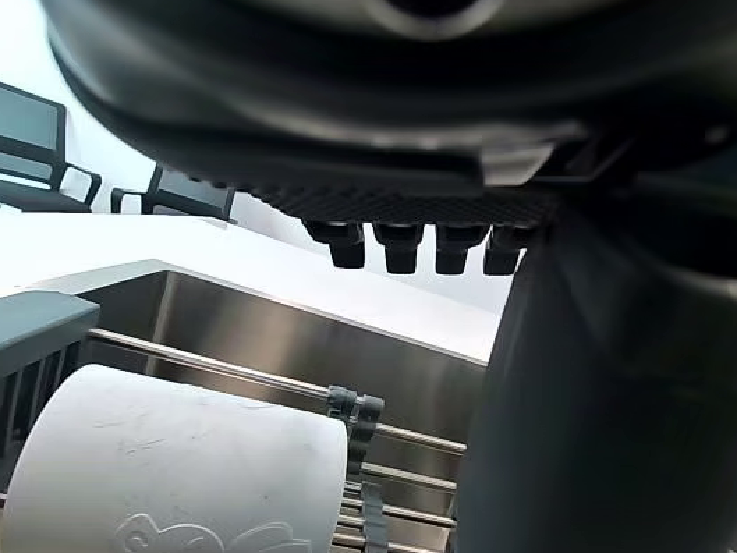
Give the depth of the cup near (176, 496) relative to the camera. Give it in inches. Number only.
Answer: 5.6
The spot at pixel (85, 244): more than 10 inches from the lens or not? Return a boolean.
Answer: true
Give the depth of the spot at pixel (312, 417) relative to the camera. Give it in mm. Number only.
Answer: 183
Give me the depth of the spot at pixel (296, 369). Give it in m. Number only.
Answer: 0.415
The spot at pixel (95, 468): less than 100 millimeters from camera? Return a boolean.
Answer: false
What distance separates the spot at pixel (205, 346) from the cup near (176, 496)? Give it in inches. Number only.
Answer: 10.9
